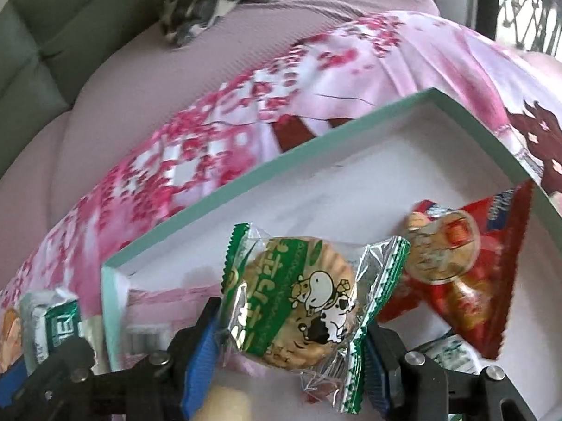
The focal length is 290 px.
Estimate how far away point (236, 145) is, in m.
0.239
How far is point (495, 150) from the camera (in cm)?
14.2
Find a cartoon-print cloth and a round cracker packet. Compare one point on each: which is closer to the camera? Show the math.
Cartoon-print cloth: at (369, 62), depth ≈ 24.0 cm
Round cracker packet: at (302, 300), depth ≈ 8.9 cm
Depths: 8.9 < 24.0
Closer to the camera: round cracker packet
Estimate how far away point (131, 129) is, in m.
0.322
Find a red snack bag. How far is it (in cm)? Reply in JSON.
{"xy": [462, 263], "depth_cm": 9.4}
